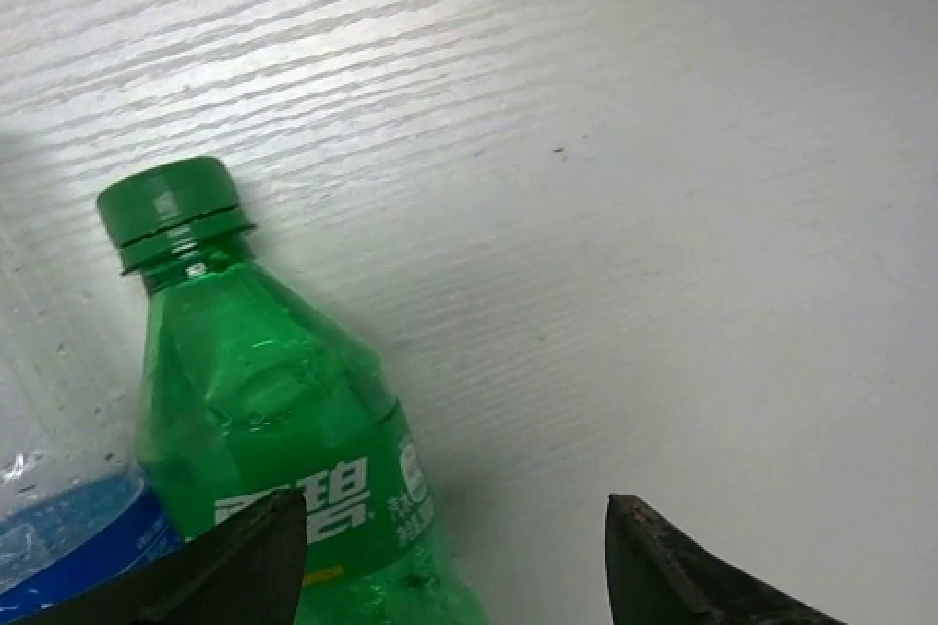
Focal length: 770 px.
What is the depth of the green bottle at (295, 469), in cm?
17.6
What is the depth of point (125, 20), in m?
0.184
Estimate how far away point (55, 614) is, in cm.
8.6
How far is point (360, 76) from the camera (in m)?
0.199
